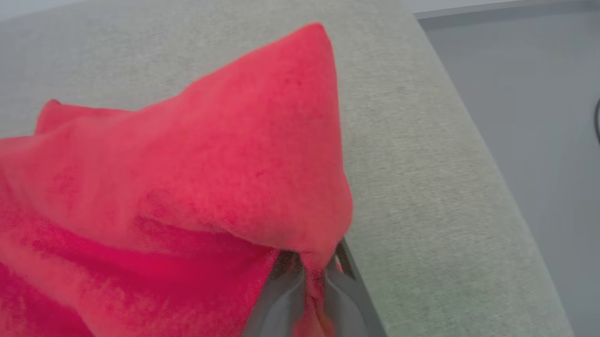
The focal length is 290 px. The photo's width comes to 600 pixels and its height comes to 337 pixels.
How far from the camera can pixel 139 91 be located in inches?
8.90

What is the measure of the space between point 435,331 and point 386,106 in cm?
14.9

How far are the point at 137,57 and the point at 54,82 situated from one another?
66 millimetres

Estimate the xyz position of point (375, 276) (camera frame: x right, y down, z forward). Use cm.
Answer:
(4.3, 6.1, 15.9)

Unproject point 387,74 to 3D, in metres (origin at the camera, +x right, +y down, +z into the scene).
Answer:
(0.068, -0.073, 0.229)

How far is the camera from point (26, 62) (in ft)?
0.812

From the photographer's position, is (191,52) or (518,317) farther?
(191,52)

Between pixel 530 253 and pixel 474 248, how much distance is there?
0.109 ft

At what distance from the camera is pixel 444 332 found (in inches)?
5.65

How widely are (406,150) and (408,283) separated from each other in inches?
3.46

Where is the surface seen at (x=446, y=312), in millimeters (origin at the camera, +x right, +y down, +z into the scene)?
(79, 78, 148)

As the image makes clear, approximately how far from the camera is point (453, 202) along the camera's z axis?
6.98 inches

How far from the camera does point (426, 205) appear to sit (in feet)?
0.582

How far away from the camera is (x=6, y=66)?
0.247m

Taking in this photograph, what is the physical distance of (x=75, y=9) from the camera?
0.925 ft

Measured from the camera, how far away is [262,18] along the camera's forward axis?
0.267 metres

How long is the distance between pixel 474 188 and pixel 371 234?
7.5 cm

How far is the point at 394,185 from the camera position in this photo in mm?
185

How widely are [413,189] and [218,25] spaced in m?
0.216

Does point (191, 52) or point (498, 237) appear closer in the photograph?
point (498, 237)
